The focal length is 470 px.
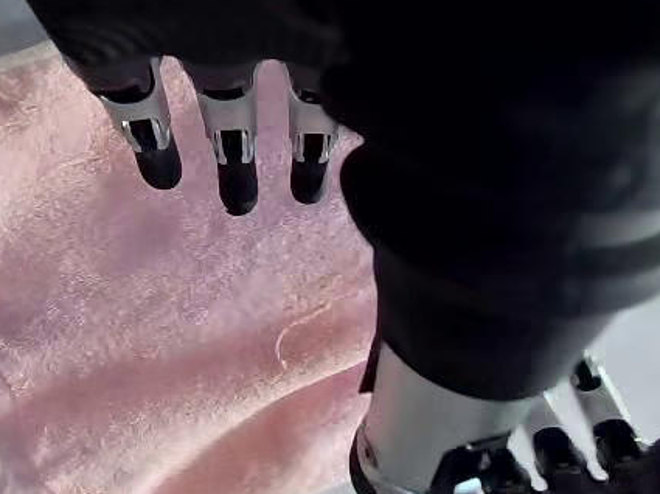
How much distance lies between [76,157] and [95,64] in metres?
0.165

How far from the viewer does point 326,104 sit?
0.204 feet

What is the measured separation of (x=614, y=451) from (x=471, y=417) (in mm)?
121

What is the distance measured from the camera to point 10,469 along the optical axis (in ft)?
0.812

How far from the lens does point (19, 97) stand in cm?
20.2

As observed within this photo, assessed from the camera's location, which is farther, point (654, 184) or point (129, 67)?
point (129, 67)

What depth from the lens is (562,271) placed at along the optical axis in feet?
0.197

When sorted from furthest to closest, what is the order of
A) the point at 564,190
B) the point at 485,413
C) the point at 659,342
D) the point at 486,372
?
the point at 659,342
the point at 485,413
the point at 486,372
the point at 564,190

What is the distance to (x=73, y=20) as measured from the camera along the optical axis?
63mm

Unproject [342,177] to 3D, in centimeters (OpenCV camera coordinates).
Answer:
(0.2, -1.0, 7.1)

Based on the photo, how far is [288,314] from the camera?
0.885ft

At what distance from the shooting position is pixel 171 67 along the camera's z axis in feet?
0.719

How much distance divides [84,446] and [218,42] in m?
0.275

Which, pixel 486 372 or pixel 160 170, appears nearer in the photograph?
pixel 486 372

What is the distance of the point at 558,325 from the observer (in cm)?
6.8

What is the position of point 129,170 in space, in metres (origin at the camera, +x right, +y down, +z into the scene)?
(-0.099, -0.038, 0.228)

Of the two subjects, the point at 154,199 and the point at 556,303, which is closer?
the point at 556,303

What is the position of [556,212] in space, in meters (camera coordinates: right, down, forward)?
(0.025, -0.004, 0.054)

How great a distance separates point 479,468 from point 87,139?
0.694ft

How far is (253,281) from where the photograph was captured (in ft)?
0.858

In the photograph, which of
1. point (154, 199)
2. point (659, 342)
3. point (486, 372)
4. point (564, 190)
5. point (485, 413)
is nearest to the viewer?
point (564, 190)

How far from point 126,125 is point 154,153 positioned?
26 millimetres
